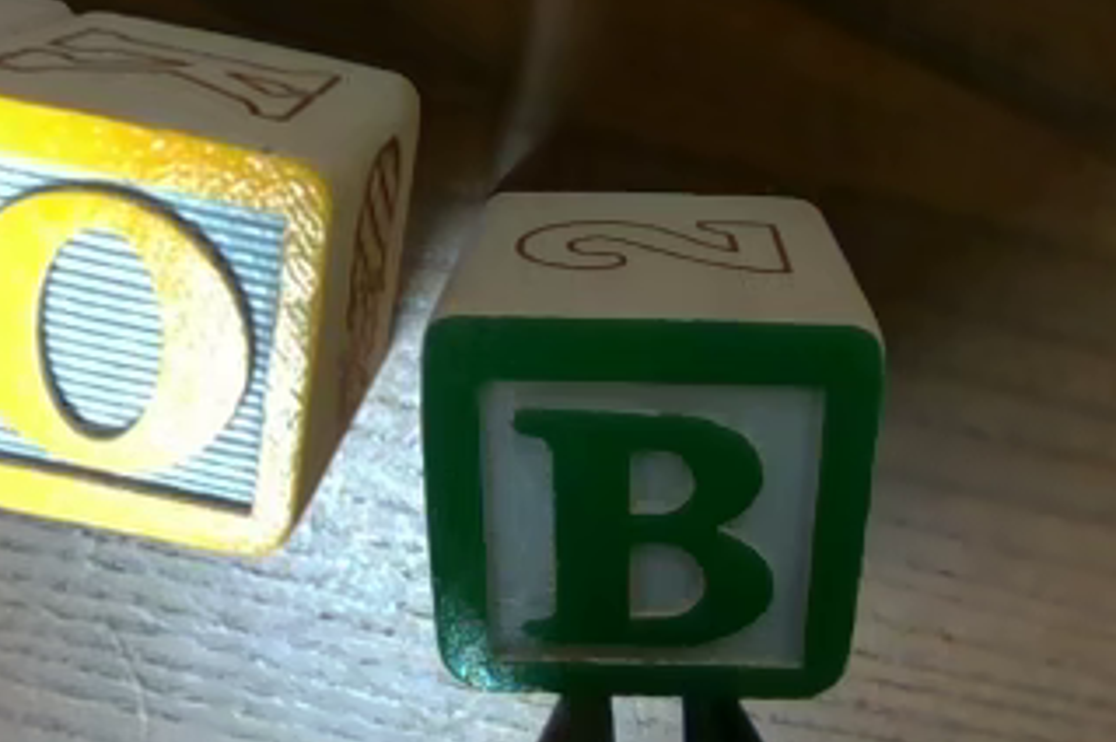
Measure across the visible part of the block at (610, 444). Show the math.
Real span ≈ 2.9 cm
Opposite edges: (426, 440), (874, 450)
Apparent span = √((874 − 426)² + (450 − 440)²) = 448 px
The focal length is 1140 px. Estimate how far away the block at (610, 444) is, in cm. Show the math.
Distance from the camera = focal length × real span ÷ apparent span = 1140 × 2.9 ÷ 448 = 7.4 cm
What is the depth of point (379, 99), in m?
0.08
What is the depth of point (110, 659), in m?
0.12
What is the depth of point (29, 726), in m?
0.13
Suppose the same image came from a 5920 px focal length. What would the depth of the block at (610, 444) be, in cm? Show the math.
Distance from the camera = focal length × real span ÷ apparent span = 5920 × 2.9 ÷ 448 = 38.3 cm
